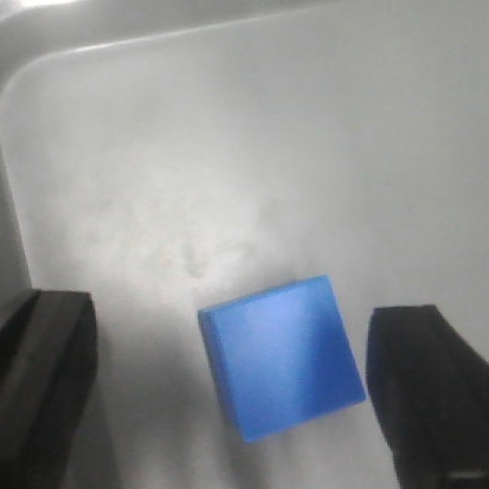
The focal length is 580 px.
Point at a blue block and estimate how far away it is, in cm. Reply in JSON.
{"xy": [281, 358], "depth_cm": 15.7}
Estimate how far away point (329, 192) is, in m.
0.210
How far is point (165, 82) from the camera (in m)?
0.209
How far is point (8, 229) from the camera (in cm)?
18.7
